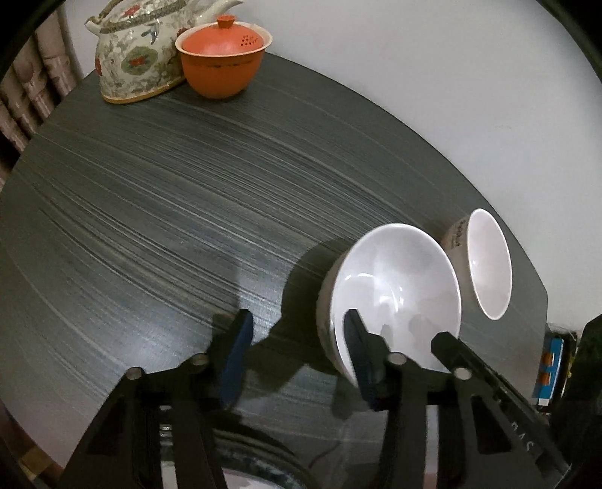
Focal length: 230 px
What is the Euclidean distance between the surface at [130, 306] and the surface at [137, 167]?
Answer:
116 millimeters
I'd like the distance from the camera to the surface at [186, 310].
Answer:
147 millimeters
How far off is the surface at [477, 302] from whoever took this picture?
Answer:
162 millimeters
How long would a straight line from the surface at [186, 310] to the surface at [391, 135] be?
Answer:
297 millimeters
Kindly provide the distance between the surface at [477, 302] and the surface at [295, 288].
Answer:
165 millimeters
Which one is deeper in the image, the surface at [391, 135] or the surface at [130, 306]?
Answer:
the surface at [391, 135]
